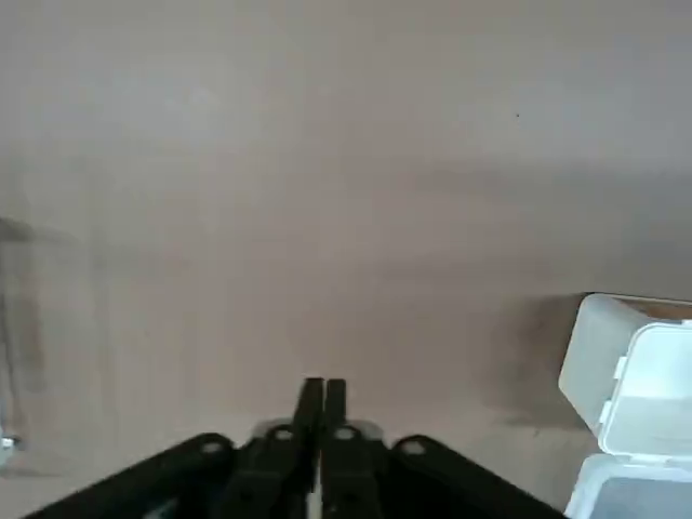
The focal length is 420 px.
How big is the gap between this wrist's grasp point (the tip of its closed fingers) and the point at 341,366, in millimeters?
364

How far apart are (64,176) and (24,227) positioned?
0.254ft

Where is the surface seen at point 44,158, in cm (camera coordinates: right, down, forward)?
(-31.9, -11.3, 43.7)

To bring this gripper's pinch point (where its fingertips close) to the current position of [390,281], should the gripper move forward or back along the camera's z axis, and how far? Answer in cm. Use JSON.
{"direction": "forward", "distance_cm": 32.5}

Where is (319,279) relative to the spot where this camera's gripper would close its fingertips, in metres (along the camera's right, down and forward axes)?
(-0.024, -0.035, 0.324)

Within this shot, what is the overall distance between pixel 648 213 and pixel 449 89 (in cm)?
26.4

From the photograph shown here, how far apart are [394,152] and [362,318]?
19.1cm

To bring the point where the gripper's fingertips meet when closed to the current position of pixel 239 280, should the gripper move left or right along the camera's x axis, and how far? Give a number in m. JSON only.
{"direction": "left", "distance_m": 0.115}

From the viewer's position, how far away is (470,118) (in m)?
0.431

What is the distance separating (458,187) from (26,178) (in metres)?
0.462

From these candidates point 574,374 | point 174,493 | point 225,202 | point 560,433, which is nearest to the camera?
point 174,493

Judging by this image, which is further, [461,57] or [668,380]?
[668,380]

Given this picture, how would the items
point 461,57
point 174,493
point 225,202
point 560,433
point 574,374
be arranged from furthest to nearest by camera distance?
point 560,433, point 574,374, point 225,202, point 461,57, point 174,493

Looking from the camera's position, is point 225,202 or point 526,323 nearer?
point 225,202

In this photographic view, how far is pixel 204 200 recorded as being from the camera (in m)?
0.452

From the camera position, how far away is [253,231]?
18.22 inches

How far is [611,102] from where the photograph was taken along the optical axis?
0.428 metres

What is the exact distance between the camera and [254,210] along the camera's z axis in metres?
0.456

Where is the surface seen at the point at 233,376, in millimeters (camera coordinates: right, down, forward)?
(-141, 137, 515)

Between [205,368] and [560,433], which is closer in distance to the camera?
[205,368]

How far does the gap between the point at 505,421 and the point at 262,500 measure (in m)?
0.532

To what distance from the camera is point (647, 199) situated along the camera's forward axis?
0.457m

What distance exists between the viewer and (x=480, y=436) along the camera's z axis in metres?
0.545

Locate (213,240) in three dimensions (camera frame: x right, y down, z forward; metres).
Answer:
(-0.149, -0.028, 0.465)

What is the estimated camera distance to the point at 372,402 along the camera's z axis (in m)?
0.528

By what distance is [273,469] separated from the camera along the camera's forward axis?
91 millimetres

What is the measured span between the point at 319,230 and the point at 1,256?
0.359 m
